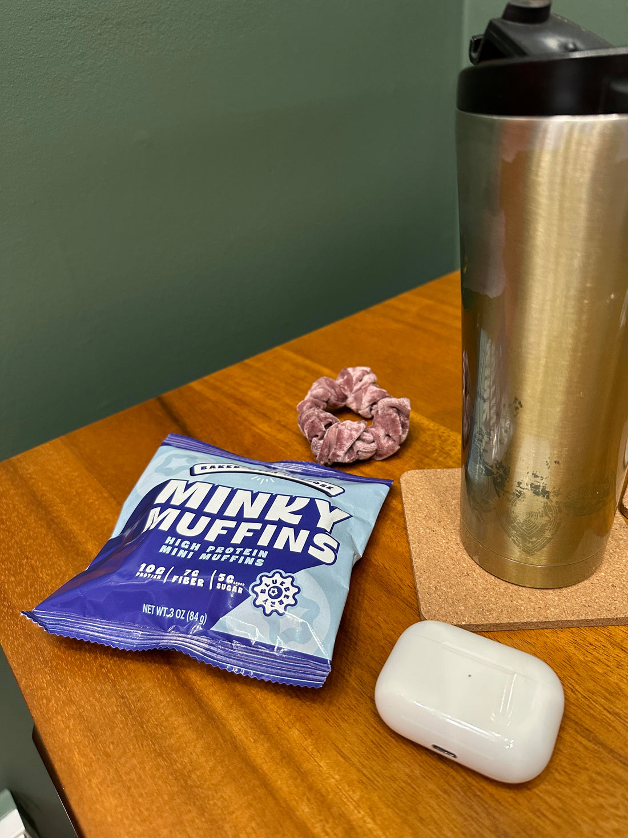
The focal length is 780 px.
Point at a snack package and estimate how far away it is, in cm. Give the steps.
Location: (226, 564)
Edges: (23, 612), (371, 529)
Apparent size = sqrt((371 - 23)^2 + (612 - 529)^2) = 358 px
True size ≈ 13.5 cm
Distance from the camera = focal length * true size / apparent size = 780 * 13.5 / 358 = 29.4 cm
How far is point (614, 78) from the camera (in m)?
0.21
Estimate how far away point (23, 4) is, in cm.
47.7
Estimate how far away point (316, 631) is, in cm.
27.3
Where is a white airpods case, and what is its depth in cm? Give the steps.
Location: (472, 701)
Edges: (387, 660), (554, 741)
Apparent size = sqrt((554 - 387)^2 + (741 - 660)^2) = 186 px
True size ≈ 5.9 cm
Distance from the camera = focal length * true size / apparent size = 780 * 5.9 / 186 = 24.7 cm
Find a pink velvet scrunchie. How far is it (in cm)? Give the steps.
Location: (349, 432)
Edges: (297, 410), (409, 424)
Apparent size = sqrt((409 - 297)^2 + (424 - 410)^2) = 113 px
True size ≈ 5.6 cm
Distance from the camera = focal length * true size / apparent size = 780 * 5.6 / 113 = 38.7 cm
